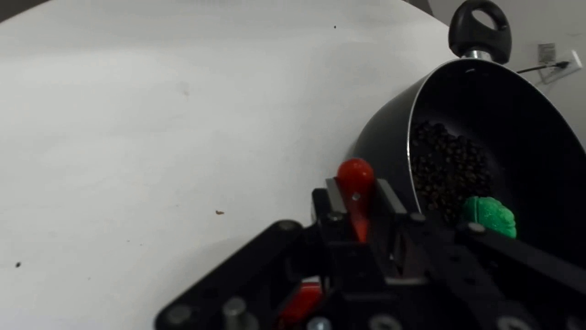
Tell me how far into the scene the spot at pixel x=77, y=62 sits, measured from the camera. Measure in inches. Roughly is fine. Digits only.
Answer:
11
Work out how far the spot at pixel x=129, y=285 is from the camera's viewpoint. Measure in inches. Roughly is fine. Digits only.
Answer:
9
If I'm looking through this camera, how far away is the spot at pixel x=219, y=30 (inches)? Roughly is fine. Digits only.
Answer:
13
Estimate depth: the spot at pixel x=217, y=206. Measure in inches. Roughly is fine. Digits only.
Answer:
11
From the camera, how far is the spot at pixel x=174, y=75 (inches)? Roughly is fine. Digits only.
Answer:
12
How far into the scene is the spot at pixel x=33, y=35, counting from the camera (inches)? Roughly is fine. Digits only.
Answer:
10
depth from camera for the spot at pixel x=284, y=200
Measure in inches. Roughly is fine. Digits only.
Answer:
12
